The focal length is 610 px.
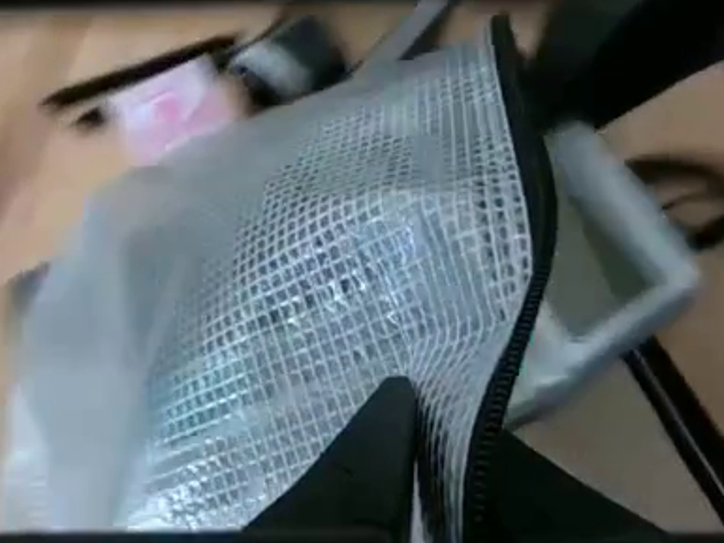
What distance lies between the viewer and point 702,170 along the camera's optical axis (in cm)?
34.1

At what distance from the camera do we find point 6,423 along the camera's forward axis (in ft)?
0.994

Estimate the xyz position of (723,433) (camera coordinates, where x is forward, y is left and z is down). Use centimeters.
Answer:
(26.5, -16.0, 7.2)

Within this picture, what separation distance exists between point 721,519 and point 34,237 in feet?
1.268

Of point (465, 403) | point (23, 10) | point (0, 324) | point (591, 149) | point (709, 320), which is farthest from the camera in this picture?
point (23, 10)

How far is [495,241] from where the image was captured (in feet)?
0.438

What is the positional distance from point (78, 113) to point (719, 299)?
0.408 metres

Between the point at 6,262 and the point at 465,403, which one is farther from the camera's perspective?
the point at 6,262

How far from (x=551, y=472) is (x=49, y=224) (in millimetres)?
371

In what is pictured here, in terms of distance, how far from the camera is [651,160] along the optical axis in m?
0.348

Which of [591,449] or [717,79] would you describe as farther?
[717,79]

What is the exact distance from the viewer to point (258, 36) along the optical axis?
0.431 metres

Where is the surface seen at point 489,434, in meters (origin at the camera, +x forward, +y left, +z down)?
(0.079, -0.017, 0.022)

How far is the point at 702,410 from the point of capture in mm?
271

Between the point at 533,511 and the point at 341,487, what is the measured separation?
0.020m

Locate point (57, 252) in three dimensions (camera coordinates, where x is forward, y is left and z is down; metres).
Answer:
(0.358, 0.180, -0.011)

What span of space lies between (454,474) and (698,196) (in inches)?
12.39

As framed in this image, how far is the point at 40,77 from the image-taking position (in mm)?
442

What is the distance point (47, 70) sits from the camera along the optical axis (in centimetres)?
44.6

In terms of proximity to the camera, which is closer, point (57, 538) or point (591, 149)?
point (57, 538)

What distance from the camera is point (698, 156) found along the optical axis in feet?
1.134

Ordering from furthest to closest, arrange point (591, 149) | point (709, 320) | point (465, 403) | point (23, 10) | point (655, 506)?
point (23, 10), point (709, 320), point (655, 506), point (591, 149), point (465, 403)

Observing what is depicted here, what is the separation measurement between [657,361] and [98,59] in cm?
41.7
